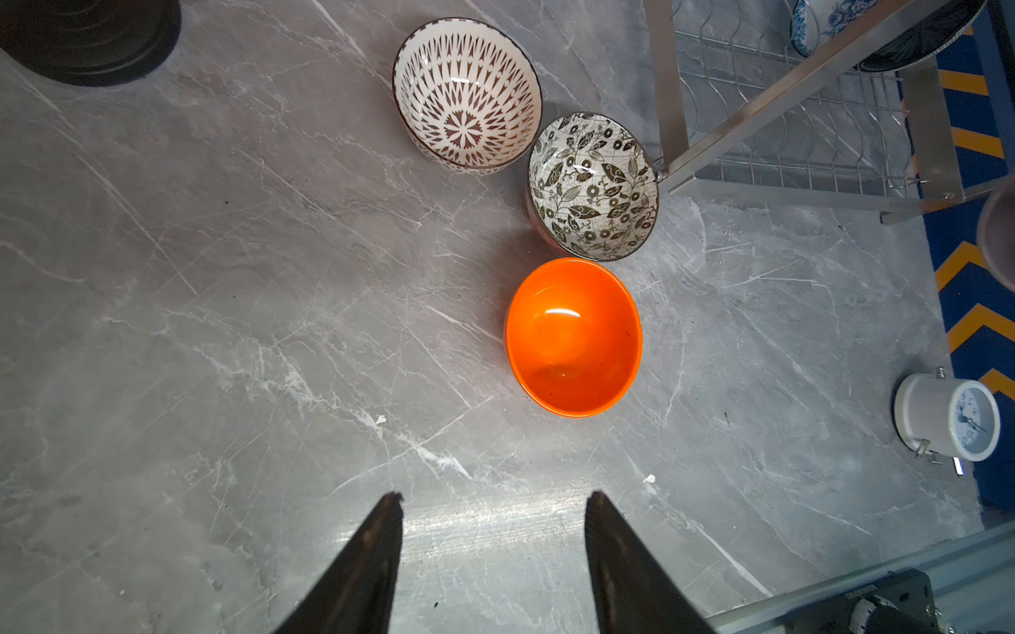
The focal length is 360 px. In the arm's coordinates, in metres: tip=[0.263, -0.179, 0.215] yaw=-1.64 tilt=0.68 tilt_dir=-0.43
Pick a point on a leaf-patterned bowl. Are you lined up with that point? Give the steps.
Leaf-patterned bowl: pixel (593, 190)
Going straight down, the gripper lands at: (427, 419)
Error right in the image ~ 0.146 m
Error up in the image ~ 0.192 m
Image right, in the arm's axes = (cos(yaw), sin(yaw)) = (cos(-1.64), sin(-1.64)) = (-0.069, -0.998)
Image up, in the arm's axes = (-sin(yaw), cos(yaw)) = (0.998, -0.069)
Move = error right * image right + error up * image up = 0.146 * (-0.069, -0.998) + 0.192 * (0.998, -0.069) = (0.182, -0.159) m
Target = tip + move = (0.263, -0.179) + (0.182, -0.159) = (0.445, -0.338) m
Distance to move = sqrt(0.182**2 + (-0.159)**2) = 0.242 m
Lined up (within 0.02 m)? 0.242 >= 0.02, so no
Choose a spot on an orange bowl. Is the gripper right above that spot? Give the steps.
Orange bowl: pixel (572, 328)
Going straight down, the gripper lands at: (427, 419)
Error right in the image ~ 0.118 m
Error up in the image ~ 0.068 m
Image right, in the arm's axes = (cos(yaw), sin(yaw)) = (cos(-1.64), sin(-1.64)) = (-0.069, -0.998)
Image up, in the arm's axes = (-sin(yaw), cos(yaw)) = (0.998, -0.069)
Move = error right * image right + error up * image up = 0.118 * (-0.069, -0.998) + 0.068 * (0.998, -0.069) = (0.060, -0.122) m
Target = tip + move = (0.263, -0.179) + (0.060, -0.122) = (0.323, -0.301) m
Distance to move = sqrt(0.060**2 + (-0.122)**2) = 0.136 m
Lined up (within 0.02 m)? 0.136 >= 0.02, so no
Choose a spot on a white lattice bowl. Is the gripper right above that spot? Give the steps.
White lattice bowl: pixel (463, 75)
Going straight down, the gripper lands at: (427, 419)
Error right in the image ~ 0.020 m
Error up in the image ~ 0.267 m
Image right, in the arm's axes = (cos(yaw), sin(yaw)) = (cos(-1.64), sin(-1.64)) = (-0.069, -0.998)
Image up, in the arm's axes = (-sin(yaw), cos(yaw)) = (0.998, -0.069)
Move = error right * image right + error up * image up = 0.020 * (-0.069, -0.998) + 0.267 * (0.998, -0.069) = (0.265, -0.038) m
Target = tip + move = (0.263, -0.179) + (0.265, -0.038) = (0.528, -0.217) m
Distance to move = sqrt(0.265**2 + (-0.038)**2) = 0.268 m
Lined up (within 0.02 m)? 0.268 >= 0.02, so no
